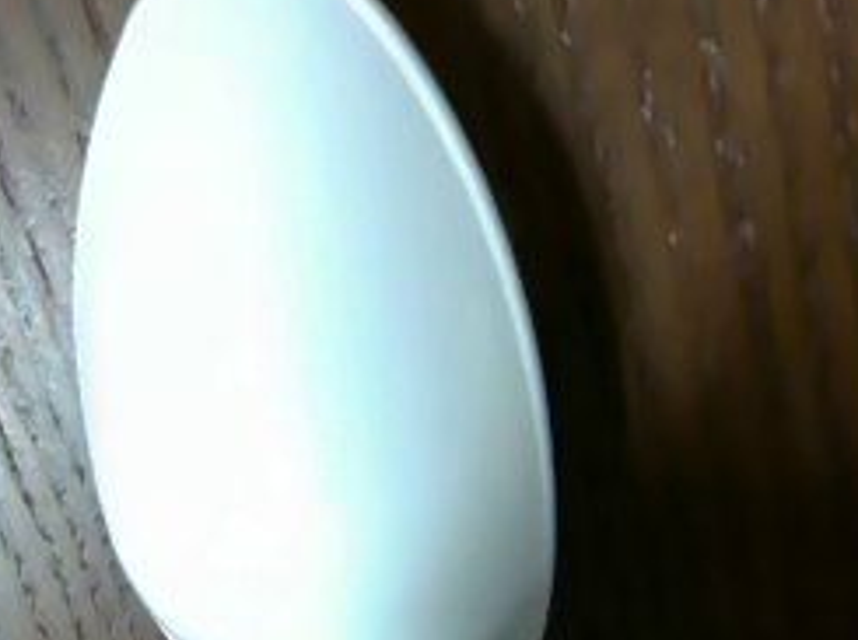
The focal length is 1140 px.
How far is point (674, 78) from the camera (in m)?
0.074
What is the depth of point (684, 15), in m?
0.073
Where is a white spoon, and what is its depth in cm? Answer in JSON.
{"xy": [302, 333], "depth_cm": 7.7}
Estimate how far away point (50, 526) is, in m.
0.093
